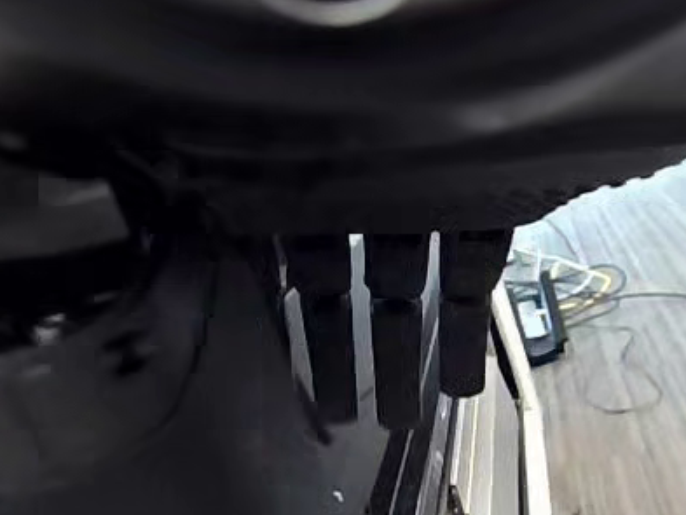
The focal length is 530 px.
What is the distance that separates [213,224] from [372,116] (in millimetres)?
25

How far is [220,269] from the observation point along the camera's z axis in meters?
0.067

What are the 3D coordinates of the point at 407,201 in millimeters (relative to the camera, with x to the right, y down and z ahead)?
(8, -7, 69)

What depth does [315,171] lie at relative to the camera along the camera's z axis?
62mm

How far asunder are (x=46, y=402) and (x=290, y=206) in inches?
1.36

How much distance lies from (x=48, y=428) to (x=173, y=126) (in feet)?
0.107

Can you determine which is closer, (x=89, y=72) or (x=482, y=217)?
(x=89, y=72)

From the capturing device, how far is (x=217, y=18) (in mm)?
49

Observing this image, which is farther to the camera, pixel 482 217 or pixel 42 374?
pixel 482 217

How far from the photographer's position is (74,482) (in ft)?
0.180

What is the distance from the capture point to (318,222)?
0.236 feet

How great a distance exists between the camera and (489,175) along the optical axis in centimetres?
6.3

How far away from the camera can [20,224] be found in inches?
2.23

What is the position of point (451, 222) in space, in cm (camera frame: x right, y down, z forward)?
(1.5, -0.5, 7.5)

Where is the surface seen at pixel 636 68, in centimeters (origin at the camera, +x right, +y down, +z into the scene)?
(3.1, -2.0, 5.6)

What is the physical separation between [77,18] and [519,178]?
4.8cm

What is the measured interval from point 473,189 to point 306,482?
4.4 centimetres

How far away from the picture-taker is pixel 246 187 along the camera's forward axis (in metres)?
0.064

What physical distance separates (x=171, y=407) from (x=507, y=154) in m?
0.046

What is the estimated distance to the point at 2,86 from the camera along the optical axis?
0.052 meters
